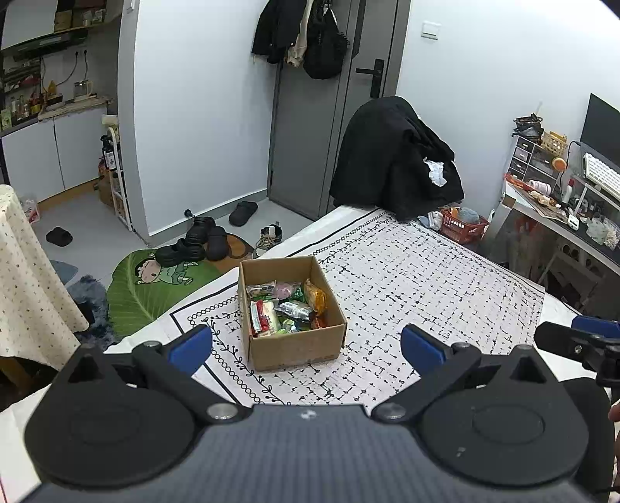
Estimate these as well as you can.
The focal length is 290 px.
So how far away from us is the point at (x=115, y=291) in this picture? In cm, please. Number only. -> 107.4
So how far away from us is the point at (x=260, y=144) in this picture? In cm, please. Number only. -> 168.6
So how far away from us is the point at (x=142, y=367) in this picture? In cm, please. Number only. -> 7.8
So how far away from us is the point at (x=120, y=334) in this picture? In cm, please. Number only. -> 90.2
